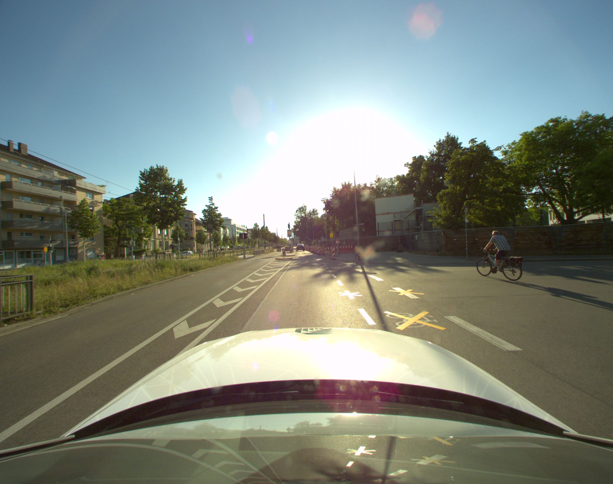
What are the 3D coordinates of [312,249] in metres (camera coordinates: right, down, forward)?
(0.37, 1.89, 46.88)

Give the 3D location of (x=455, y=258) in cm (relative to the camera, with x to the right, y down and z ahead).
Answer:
(1074, 134, 1698)

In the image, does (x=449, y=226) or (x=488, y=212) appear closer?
(x=449, y=226)

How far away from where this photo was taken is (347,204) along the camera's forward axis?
51815 millimetres

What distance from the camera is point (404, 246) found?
30275 mm

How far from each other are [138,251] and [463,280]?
66.5 meters

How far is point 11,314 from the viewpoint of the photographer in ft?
16.1

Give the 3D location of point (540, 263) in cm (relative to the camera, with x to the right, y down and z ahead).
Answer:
(1294, 128, 1292)

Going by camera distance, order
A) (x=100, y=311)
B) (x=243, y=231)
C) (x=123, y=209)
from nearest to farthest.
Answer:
1. (x=100, y=311)
2. (x=243, y=231)
3. (x=123, y=209)

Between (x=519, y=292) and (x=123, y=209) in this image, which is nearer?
(x=519, y=292)

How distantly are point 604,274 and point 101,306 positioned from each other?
16.9 metres

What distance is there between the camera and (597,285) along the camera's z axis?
703cm

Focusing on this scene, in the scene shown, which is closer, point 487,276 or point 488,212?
point 487,276

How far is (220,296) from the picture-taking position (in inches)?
279

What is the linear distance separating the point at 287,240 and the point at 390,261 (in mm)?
23420

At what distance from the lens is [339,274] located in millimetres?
11230

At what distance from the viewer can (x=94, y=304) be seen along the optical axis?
20.5 ft

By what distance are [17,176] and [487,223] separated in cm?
6228

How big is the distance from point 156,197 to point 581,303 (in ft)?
59.7

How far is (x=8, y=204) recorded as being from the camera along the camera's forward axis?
3256 cm

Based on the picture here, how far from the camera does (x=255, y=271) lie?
13.6 meters

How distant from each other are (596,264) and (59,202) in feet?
210

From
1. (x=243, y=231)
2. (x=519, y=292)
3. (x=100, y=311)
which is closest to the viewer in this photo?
(x=100, y=311)
